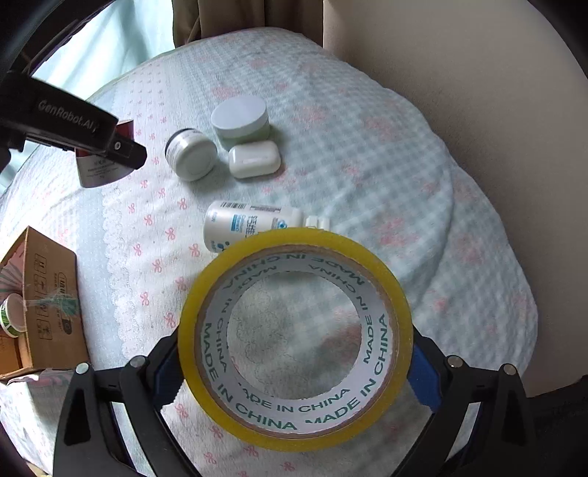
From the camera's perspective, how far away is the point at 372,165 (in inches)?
9.56

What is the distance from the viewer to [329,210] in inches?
8.89

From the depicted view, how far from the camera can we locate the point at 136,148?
0.114 m

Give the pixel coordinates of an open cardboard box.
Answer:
(48, 305)

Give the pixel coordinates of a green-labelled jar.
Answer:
[11, 316]

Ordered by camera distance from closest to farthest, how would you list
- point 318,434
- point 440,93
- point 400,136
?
1. point 318,434
2. point 400,136
3. point 440,93

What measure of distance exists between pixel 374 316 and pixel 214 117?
0.862ft

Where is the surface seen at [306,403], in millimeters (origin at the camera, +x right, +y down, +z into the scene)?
(6, 75, 93)

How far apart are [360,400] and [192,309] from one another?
80mm

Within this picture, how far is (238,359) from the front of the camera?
18.1 centimetres

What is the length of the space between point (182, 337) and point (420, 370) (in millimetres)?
98

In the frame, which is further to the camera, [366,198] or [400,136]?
[400,136]

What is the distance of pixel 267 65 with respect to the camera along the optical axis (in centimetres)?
31.9

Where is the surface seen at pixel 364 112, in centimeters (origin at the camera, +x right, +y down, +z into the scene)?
(10.2, -20.5, 27.3)

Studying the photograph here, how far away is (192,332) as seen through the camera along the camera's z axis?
0.255ft

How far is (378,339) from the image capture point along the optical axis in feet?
0.305

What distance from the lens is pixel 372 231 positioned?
0.709ft

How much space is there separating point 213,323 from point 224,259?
0.098 feet

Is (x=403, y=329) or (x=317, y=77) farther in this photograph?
(x=317, y=77)

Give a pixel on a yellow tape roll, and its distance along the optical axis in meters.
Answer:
(399, 312), 0.083 meters
